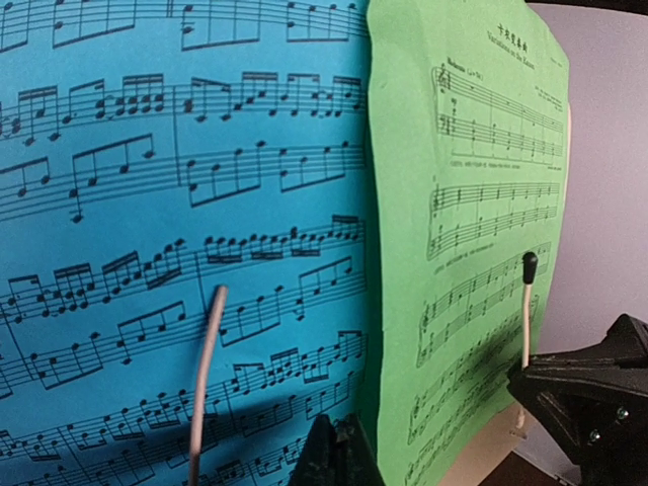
### What depth does the camera see the point at (245, 313) at, in metres?
The point at (245, 313) sits about 0.091 meters away.

### What's the distance from my viewpoint to the point at (423, 387), in metres?
Its depth is about 0.140 meters.

### How far off is the point at (468, 177) from whoever took this picture, in metres?
It's 0.130 meters away.

### Give the depth of the point at (263, 298) relative to the camera. In metres, please.
Roughly 0.093 meters from the viewpoint.

### Depth to the point at (463, 409), please. In metres, please.
0.177 meters from the camera.

